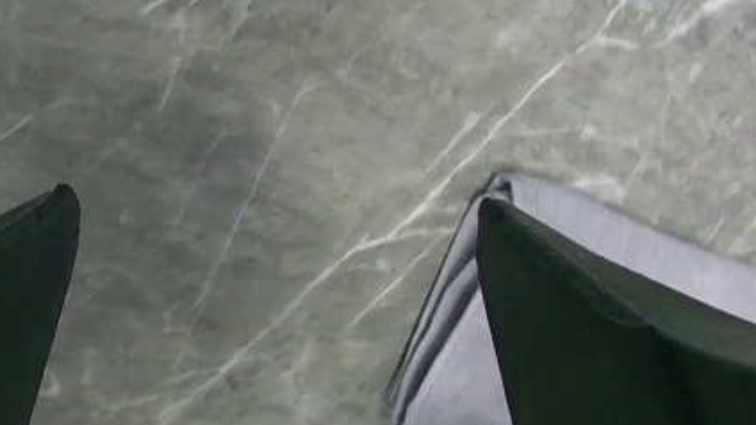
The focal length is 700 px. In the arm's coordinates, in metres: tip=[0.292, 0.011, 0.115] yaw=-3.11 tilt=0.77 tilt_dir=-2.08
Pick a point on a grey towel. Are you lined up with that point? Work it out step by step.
Grey towel: at (444, 395)
Going straight down, the gripper lands at: (150, 112)
Error right in the image ≈ 0.139 m
Error up in the image ≈ -0.155 m
Image right, in the arm's axes = (cos(yaw), sin(yaw)) = (cos(-3.11), sin(-3.11)) = (-1.000, -0.032)
Image up, in the arm's axes = (-sin(yaw), cos(yaw)) = (0.032, -1.000)
Move = error right × image right + error up × image up = 0.139 × (-1.000, -0.032) + (-0.155) × (0.032, -1.000) = (-0.144, 0.151) m
Target = tip + move = (0.292, 0.011) + (-0.144, 0.151) = (0.148, 0.162) m
Length of the move = √((-0.144)² + 0.151²) = 0.209 m
Lined up (within 0.02 m)? 0.209 ≥ 0.02, so no
